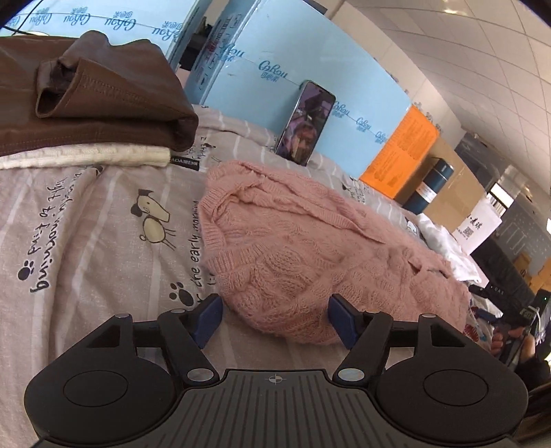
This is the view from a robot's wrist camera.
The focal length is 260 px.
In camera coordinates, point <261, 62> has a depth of 34cm.
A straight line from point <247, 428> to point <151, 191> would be 20cm long.
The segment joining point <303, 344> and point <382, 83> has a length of 55cm.
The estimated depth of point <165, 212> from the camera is 19cm.
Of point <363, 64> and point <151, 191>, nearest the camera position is point <151, 191>.
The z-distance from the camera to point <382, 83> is 46cm.
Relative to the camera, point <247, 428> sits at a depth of 4cm.
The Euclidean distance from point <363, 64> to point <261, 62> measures 22cm.
